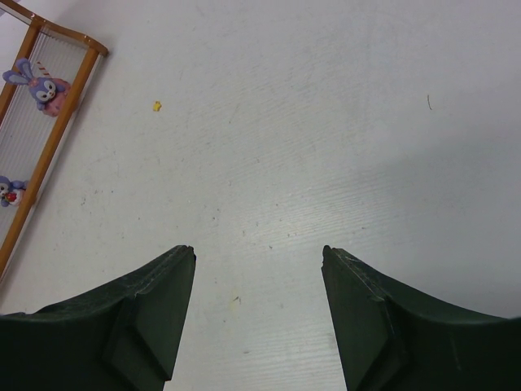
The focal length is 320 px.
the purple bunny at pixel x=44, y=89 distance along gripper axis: 30.5 cm.
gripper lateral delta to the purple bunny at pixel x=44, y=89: 28.8 cm left.
